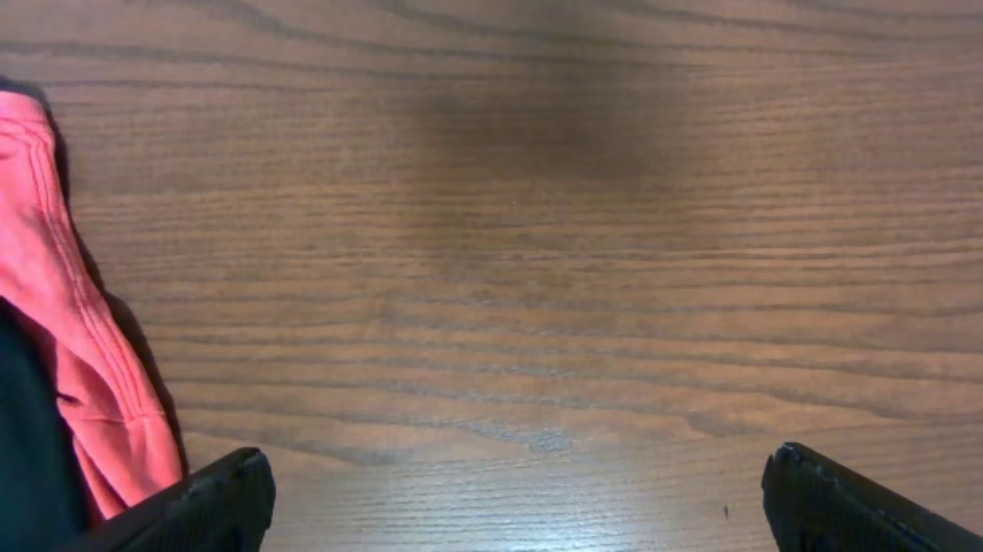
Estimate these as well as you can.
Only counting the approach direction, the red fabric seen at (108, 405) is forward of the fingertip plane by 121 mm.
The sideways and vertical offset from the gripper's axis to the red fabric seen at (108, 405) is 191 mm to the left and 83 mm down.
